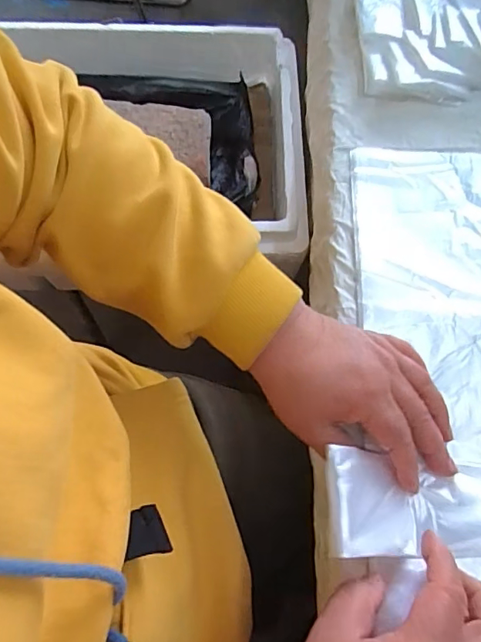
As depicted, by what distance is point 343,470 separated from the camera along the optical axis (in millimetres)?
311

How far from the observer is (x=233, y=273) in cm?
31.4

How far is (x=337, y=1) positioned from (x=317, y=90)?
105mm

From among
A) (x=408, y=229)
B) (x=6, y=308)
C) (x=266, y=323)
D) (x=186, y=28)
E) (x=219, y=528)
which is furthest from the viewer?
(x=186, y=28)

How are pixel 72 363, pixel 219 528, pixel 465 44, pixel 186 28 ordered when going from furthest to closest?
pixel 186 28 > pixel 465 44 > pixel 219 528 > pixel 72 363

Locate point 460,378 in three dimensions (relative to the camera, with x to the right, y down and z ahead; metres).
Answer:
(0.172, 0.043, 0.380)

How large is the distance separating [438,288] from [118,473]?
0.938 feet

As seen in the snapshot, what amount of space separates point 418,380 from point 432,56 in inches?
13.25

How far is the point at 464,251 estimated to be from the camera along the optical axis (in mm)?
418

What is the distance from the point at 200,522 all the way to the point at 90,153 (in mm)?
258

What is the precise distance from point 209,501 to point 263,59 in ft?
1.787

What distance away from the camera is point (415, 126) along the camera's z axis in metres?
0.465

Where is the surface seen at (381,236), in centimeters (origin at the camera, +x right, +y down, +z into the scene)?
(12.4, -7.6, 42.0)

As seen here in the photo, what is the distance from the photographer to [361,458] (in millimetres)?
325

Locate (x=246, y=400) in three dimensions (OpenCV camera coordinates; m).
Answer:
(0.007, 0.079, 0.515)

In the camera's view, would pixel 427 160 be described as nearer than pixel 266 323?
No

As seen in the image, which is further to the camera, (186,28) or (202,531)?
(186,28)

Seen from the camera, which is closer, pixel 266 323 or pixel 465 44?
pixel 266 323

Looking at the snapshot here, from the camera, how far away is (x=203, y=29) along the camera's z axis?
599mm

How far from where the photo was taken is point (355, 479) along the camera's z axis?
1.032 ft

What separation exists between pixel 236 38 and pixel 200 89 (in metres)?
0.080

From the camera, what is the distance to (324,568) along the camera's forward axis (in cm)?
37.3

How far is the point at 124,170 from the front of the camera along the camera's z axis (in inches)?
12.10
